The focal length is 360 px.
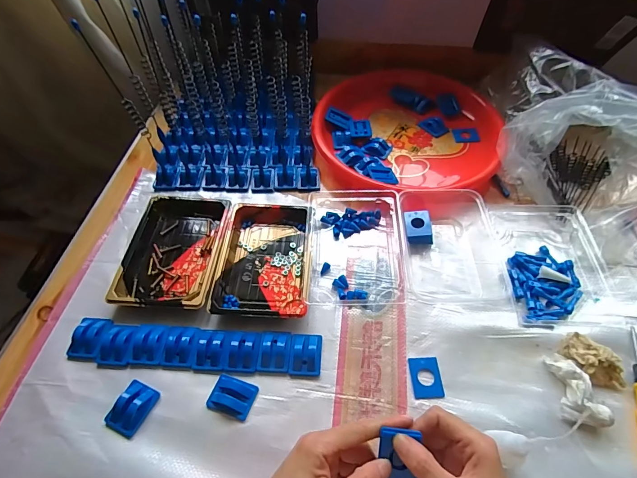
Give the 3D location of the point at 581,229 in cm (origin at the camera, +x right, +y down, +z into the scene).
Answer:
(33.9, -1.2, 45.2)

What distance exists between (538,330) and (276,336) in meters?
0.30

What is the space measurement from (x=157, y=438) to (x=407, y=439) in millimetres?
239

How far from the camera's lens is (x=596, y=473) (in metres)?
0.32

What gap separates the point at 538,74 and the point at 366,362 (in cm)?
48.3

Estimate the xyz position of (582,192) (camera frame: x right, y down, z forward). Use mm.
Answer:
(392, -69, 523)

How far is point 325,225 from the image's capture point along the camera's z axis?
1.643 feet

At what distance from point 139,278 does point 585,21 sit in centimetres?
81.0

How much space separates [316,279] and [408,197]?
0.561ft

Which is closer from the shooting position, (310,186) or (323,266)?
(323,266)

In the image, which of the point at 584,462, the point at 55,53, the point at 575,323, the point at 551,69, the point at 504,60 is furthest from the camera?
the point at 55,53

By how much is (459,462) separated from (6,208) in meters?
1.27

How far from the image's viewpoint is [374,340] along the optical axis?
0.40m

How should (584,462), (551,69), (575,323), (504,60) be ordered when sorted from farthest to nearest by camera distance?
(504,60)
(551,69)
(575,323)
(584,462)

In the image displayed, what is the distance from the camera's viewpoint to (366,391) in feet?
1.21

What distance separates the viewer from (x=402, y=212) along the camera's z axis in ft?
1.57

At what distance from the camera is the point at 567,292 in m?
0.42

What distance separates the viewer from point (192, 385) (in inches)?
14.99

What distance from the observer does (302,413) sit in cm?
35.9

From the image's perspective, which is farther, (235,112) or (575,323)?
(235,112)

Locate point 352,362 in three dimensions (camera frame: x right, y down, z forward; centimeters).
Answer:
(3.7, 13.5, 38.8)

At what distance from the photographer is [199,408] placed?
36.6cm

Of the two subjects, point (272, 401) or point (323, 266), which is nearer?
point (272, 401)
